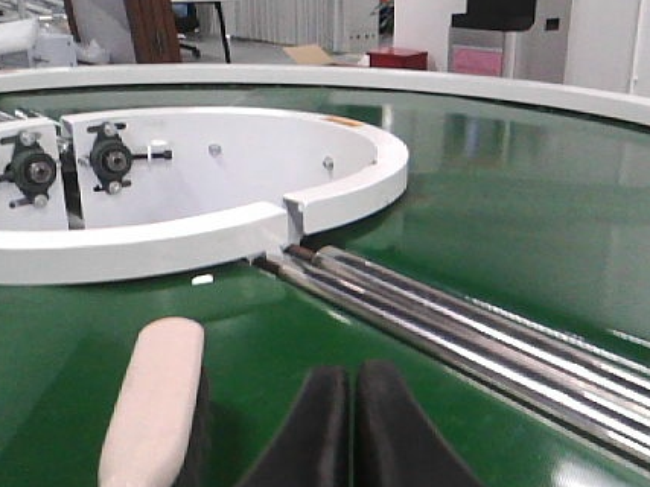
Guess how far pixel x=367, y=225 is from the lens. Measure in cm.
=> 78.9 cm
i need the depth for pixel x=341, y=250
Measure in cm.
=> 71.1 cm
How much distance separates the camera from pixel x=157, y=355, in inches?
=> 16.1 in
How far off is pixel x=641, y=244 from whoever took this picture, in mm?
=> 724 mm
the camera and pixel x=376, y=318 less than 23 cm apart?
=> no
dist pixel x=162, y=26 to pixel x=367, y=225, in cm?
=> 147.4 cm
